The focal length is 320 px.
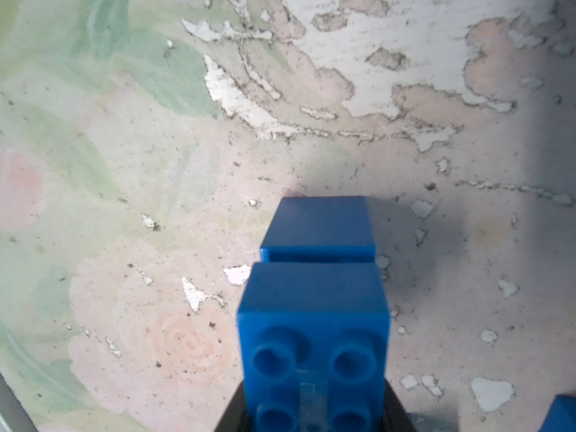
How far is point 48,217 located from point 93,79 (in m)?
0.06

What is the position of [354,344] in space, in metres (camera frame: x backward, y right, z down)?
(-0.065, 0.014, 0.024)

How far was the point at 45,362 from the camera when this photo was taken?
0.17 m

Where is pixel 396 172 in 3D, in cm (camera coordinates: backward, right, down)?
(-11.3, 3.9, -1.5)

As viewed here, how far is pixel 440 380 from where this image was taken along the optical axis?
14.4 centimetres

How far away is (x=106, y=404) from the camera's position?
0.18 meters

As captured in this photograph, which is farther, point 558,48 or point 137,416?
point 137,416

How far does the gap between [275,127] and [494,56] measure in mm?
73

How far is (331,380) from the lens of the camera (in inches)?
2.80

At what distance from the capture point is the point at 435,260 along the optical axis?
123 millimetres

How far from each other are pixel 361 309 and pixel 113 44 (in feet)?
0.37

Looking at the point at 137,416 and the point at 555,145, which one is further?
the point at 137,416

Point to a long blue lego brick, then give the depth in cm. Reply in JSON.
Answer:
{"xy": [313, 357], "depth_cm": 7.0}

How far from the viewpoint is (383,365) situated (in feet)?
0.23

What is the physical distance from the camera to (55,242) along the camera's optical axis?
14.3 centimetres

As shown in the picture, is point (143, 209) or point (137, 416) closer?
point (143, 209)

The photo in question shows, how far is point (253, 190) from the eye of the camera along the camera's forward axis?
12.3 centimetres

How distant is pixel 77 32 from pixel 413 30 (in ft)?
0.36
